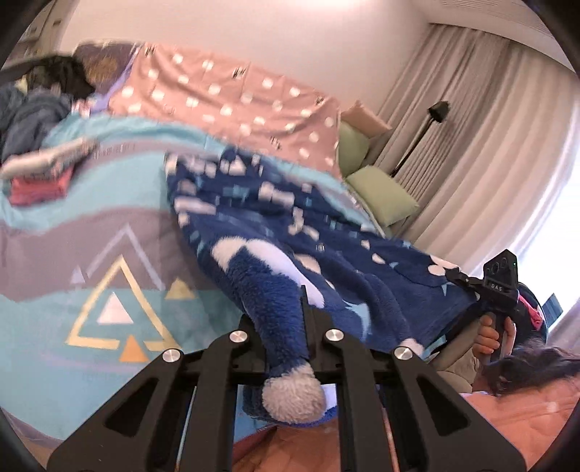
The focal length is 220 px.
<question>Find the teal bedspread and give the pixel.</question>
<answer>109,309</answer>
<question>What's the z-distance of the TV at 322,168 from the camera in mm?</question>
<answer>TV not found.</answer>
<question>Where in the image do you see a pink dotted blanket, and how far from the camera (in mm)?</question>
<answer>232,98, 1064 millimetres</answer>
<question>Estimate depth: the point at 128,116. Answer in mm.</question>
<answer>633</answer>
